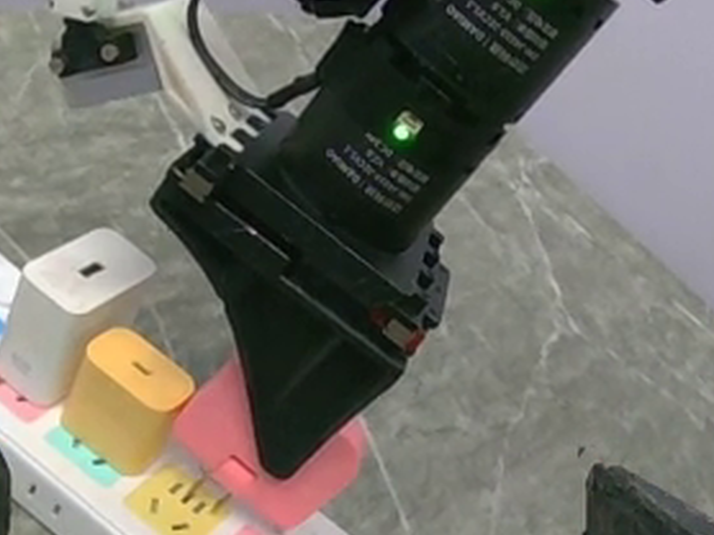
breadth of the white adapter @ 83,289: 3.6 cm.
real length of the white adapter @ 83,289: 7.7 cm.
